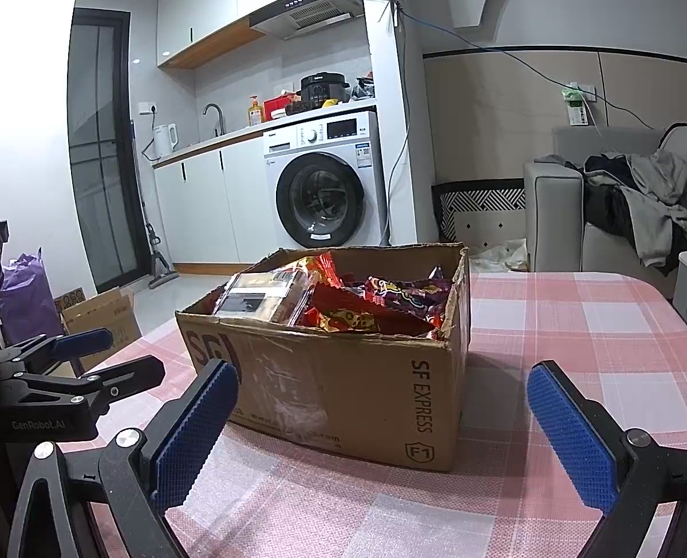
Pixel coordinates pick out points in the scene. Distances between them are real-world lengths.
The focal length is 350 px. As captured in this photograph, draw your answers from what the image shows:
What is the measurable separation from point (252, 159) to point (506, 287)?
2231mm

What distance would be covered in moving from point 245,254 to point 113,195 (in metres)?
1.394

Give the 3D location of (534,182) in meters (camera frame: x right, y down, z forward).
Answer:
(0.749, -0.383, 1.208)

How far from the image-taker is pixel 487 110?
2.197 m

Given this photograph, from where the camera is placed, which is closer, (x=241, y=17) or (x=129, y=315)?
(x=129, y=315)

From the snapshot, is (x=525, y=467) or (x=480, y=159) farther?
(x=480, y=159)

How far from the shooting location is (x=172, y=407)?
8.4 cm

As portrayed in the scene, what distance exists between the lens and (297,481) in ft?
0.735

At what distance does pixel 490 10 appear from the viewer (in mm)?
1878

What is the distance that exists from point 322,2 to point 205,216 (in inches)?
76.08

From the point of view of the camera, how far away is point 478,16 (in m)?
1.902

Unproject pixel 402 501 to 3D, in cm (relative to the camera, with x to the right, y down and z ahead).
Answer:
(3.5, 14.6, 19.5)

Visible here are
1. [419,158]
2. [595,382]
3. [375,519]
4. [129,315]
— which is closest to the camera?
[375,519]

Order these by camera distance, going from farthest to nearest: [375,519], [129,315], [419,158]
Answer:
[419,158], [129,315], [375,519]

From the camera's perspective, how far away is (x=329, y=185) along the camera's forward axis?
6.758 ft

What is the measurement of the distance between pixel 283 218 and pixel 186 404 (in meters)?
2.140

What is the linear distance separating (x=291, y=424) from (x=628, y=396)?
28.6 centimetres

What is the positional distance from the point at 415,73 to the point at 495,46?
0.723 meters

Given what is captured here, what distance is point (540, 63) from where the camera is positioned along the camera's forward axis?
1.896 meters

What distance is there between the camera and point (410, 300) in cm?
26.6

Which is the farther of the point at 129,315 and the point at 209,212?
the point at 209,212

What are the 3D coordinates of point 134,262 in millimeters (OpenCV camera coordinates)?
(-1949, -135, 2855)

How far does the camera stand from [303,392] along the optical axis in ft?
0.734
